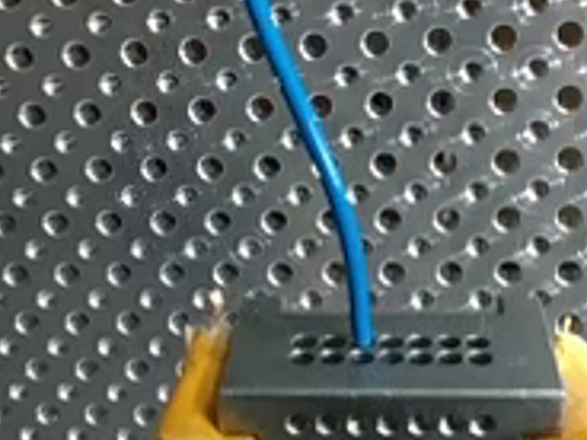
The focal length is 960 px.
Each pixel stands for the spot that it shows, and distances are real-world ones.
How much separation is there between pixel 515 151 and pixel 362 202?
5.4 cm

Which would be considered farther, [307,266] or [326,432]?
[307,266]

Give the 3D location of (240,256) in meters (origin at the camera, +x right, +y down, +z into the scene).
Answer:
(-0.018, 0.013, 0.341)

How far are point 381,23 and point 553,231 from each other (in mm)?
88

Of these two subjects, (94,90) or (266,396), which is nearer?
(266,396)

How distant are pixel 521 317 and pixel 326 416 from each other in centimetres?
2.9

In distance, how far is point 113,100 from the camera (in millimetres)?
330

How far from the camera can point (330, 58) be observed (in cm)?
30.7

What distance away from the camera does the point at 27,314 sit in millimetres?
371

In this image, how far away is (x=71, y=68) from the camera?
0.33 m

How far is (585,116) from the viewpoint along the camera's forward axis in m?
0.29

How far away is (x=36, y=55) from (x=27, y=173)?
0.141 feet

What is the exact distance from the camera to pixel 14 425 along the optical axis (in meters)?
0.39

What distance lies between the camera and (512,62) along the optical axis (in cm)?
29.5

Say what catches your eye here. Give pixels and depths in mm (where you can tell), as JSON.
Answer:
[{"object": "blue cable", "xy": [295, 87]}, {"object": "grey connector", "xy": [390, 361], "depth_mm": 119}]

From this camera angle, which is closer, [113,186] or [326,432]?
[326,432]

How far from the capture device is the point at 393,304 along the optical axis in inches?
13.24

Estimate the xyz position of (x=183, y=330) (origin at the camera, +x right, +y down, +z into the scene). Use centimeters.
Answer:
(-4.0, 4.1, 36.0)
